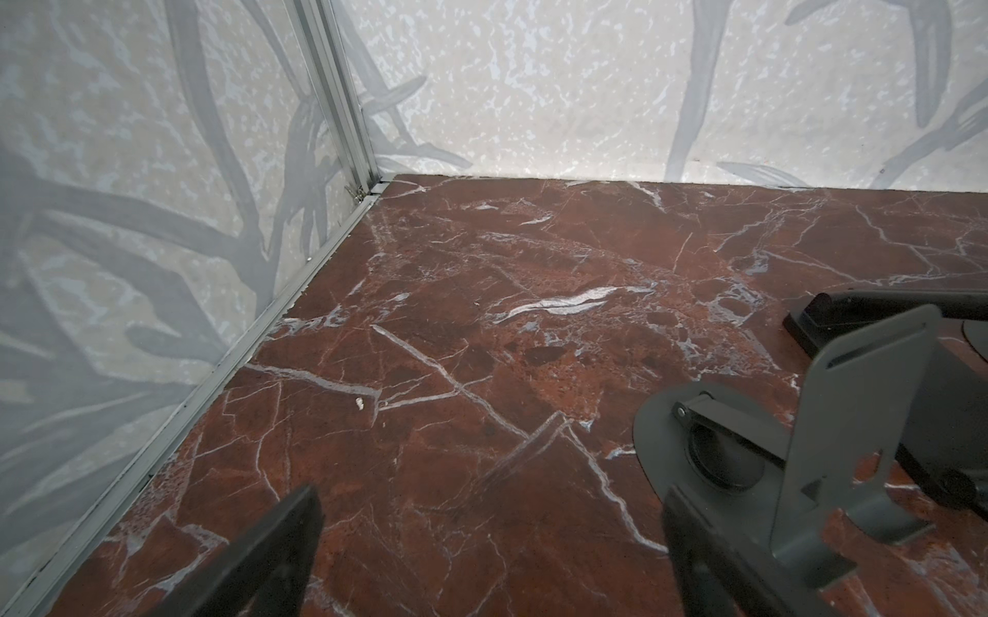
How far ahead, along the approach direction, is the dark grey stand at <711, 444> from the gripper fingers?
7.0 centimetres.

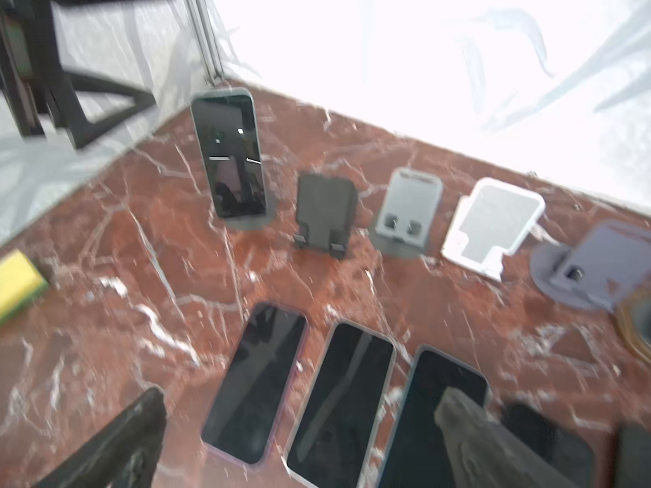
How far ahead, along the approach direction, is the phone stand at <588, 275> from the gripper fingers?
18.6 centimetres.

